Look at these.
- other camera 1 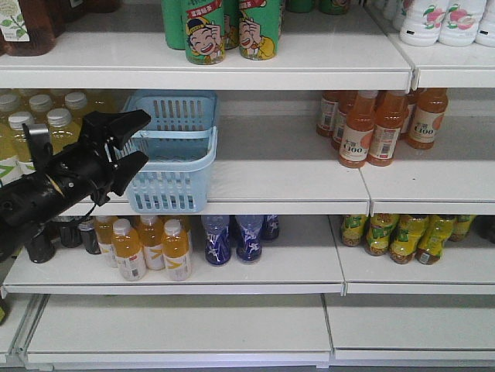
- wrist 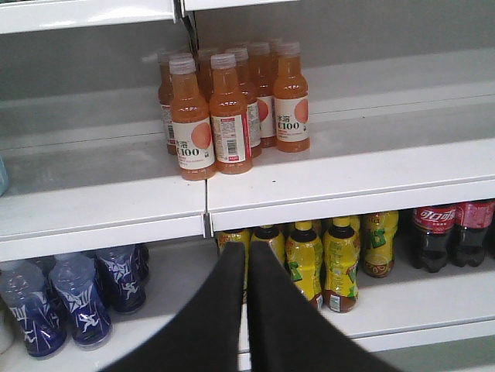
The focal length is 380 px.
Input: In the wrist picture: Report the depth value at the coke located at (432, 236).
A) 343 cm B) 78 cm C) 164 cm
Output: B
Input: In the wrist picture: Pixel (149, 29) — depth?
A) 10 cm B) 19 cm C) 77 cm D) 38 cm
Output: C
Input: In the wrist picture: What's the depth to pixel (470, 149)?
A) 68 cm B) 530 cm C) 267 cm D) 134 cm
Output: A
